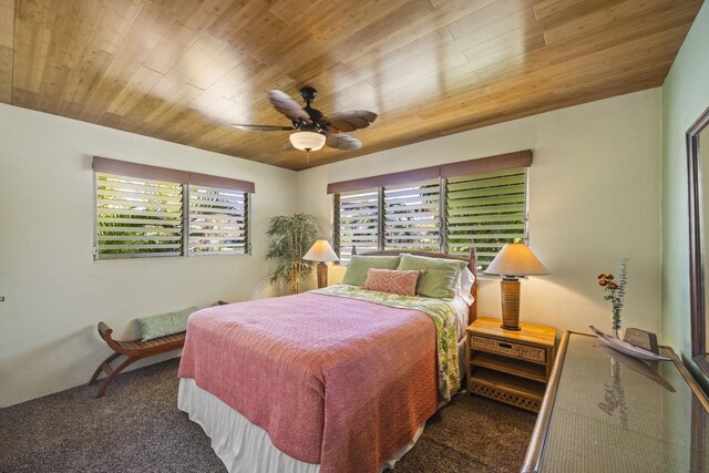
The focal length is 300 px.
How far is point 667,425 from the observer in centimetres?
101

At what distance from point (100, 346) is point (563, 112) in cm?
494

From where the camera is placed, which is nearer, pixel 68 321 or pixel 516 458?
pixel 516 458

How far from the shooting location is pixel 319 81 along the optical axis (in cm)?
217

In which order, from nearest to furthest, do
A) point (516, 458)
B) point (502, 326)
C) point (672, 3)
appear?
point (672, 3) < point (516, 458) < point (502, 326)

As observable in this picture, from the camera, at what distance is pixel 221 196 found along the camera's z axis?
4.02 metres

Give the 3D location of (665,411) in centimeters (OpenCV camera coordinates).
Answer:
(115, 65, 110)

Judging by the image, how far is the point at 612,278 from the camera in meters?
2.17

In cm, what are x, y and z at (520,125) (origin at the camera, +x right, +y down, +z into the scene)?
(161, -107, 288)

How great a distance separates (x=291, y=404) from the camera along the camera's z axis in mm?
1425

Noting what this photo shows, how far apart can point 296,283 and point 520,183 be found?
316 cm

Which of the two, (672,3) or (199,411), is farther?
(199,411)

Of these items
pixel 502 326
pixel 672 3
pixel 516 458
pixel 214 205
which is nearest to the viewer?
pixel 672 3

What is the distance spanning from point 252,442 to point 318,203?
11.4ft

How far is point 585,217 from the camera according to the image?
2557 mm

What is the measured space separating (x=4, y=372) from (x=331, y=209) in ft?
11.9

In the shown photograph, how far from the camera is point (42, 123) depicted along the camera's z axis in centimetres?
269

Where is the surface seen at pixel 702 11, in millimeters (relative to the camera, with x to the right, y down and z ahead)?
(1694, -1094, 1444)

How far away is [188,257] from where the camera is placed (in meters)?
3.64

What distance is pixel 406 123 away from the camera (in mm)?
3010

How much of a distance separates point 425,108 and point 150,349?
341cm

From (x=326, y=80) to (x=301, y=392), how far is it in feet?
6.63

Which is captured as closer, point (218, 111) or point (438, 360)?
point (438, 360)
